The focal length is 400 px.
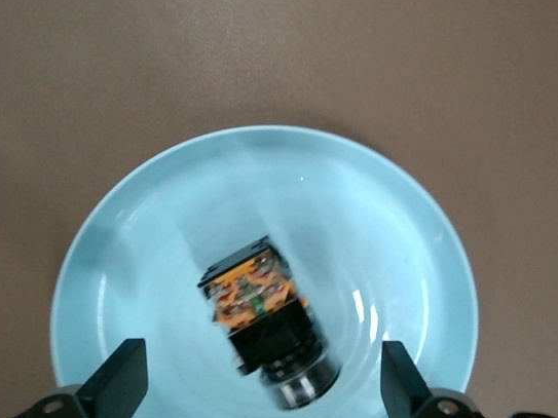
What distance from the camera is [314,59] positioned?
17.6cm

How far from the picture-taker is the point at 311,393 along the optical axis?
0.160 m

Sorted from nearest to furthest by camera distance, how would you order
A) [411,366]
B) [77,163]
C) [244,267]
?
[411,366], [244,267], [77,163]

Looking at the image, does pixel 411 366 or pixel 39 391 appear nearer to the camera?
pixel 411 366

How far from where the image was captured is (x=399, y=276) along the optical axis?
0.187 meters

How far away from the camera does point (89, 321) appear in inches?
7.09

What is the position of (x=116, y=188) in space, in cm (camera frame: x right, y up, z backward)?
(-6.6, 0.8, -16.4)

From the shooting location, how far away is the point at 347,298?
0.622ft

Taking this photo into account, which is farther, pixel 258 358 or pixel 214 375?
pixel 214 375

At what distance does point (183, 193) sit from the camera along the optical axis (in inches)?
6.96

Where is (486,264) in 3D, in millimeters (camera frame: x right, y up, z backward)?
(103, -28, -194)

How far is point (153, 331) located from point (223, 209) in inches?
2.64

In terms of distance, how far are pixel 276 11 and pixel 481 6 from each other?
9.2 centimetres

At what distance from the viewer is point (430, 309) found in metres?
0.187

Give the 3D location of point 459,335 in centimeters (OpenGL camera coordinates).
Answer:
(8.4, -5.9, -18.1)

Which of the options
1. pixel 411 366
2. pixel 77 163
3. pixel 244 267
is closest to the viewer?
pixel 411 366

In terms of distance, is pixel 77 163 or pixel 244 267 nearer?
pixel 244 267

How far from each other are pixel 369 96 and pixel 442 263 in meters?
0.083

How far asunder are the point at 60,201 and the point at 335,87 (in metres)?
0.134

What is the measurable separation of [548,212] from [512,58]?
0.250 ft

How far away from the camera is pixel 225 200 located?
0.592 ft

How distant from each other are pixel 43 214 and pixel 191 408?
11.5 cm

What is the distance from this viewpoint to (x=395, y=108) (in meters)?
0.181
